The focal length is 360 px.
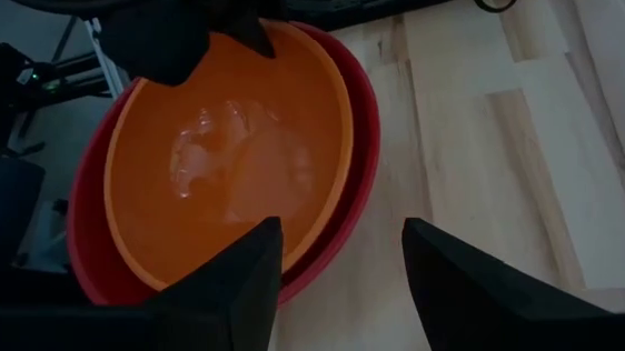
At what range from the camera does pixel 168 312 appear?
0.130ft

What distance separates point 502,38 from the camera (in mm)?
355

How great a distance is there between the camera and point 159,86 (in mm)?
313

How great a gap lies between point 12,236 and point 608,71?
129.0 cm

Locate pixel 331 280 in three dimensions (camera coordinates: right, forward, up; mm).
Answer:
(16, 310, -90)

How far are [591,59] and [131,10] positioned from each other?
369 millimetres

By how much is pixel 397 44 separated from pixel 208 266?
1.237 ft

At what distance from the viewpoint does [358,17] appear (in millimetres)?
416

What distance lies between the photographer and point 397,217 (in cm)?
31.4

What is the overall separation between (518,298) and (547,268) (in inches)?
9.72

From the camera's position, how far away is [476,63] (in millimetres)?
353

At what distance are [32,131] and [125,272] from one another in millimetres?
2117

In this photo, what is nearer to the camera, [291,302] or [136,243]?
[136,243]

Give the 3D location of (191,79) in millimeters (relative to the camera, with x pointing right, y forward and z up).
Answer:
(-111, 326, 88)

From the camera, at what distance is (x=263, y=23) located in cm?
29.1

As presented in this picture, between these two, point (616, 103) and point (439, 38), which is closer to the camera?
point (616, 103)

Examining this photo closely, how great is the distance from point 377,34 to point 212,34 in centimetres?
19.3

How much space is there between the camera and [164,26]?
0.630 ft

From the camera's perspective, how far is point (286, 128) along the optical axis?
0.312 m

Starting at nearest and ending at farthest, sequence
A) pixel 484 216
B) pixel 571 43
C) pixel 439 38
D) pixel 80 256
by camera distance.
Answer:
pixel 80 256 < pixel 484 216 < pixel 571 43 < pixel 439 38

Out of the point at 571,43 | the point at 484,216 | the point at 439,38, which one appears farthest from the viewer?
the point at 439,38

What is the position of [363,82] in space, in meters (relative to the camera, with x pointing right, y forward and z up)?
(0.037, 0.263, 0.068)
